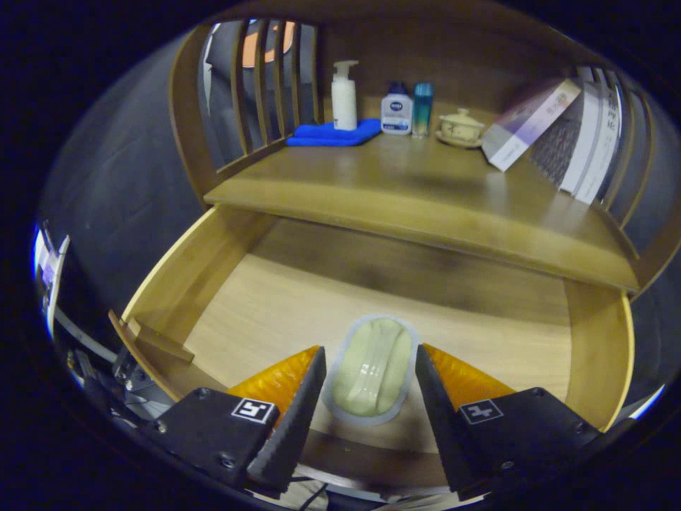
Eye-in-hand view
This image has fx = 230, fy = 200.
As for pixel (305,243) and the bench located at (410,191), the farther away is pixel (305,243).
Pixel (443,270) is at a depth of 10.8in.
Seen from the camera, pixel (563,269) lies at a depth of 4.6in.
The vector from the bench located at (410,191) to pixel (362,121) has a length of 12.6in.
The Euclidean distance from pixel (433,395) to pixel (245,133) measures 15.3in.
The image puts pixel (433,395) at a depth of 3.5in.
